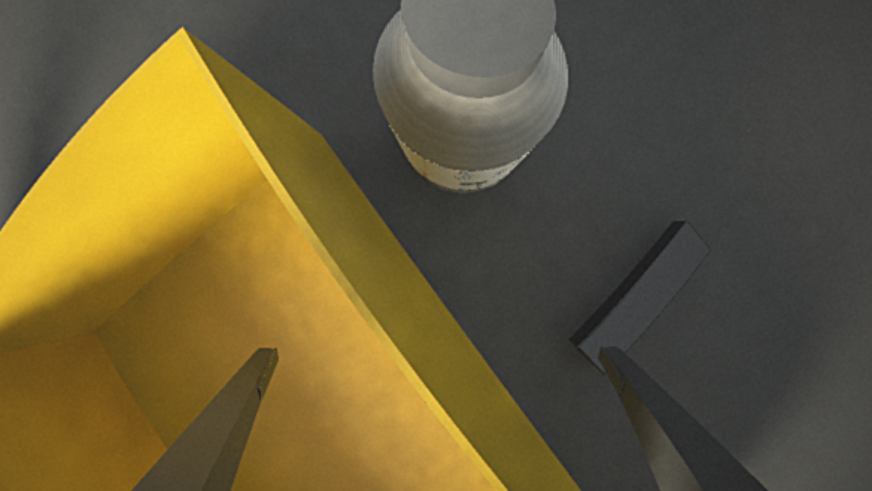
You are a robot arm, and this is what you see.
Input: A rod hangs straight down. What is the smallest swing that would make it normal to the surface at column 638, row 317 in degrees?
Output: approximately 0°
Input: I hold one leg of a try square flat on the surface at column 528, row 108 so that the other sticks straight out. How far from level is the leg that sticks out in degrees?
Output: approximately 30°
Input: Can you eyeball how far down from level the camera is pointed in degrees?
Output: approximately 88°
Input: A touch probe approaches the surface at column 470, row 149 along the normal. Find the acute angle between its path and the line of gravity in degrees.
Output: approximately 60°
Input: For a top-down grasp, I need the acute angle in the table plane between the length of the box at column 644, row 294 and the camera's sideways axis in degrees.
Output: approximately 45°
